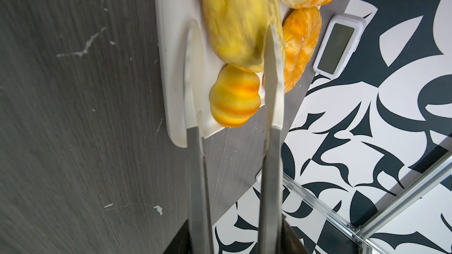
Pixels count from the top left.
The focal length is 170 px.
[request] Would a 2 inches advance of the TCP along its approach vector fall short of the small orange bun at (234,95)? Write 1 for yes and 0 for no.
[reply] 1
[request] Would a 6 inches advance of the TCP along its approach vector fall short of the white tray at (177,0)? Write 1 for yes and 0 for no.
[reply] 0
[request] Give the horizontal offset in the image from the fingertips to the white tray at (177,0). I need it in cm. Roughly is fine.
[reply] For the white tray at (177,0): 4 centimetres to the left.
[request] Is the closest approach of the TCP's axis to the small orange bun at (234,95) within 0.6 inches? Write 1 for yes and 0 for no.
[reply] 0
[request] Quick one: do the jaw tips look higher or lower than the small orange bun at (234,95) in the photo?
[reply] The jaw tips are lower in the photo.
